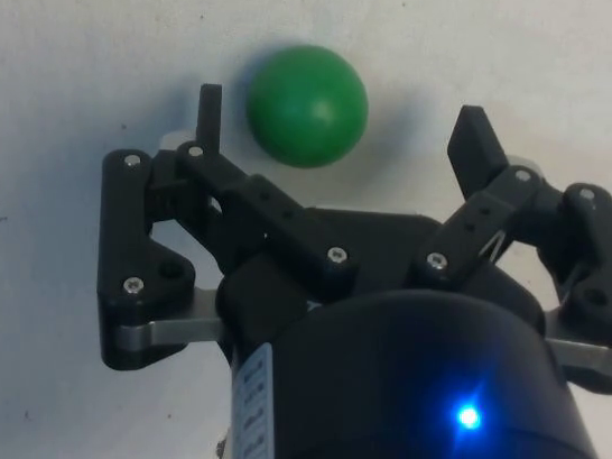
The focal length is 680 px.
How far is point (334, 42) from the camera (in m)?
0.254
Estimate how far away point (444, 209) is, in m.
0.303
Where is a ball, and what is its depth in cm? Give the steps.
Location: (306, 104)
Edge pixels: (247, 106), (367, 106)
Apparent span = 367 − 247 = 120 px
True span ≈ 4.2 cm
Depth = focal length × true span ÷ apparent span = 680 × 4.2 ÷ 120 = 23.8 cm
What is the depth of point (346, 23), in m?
0.250
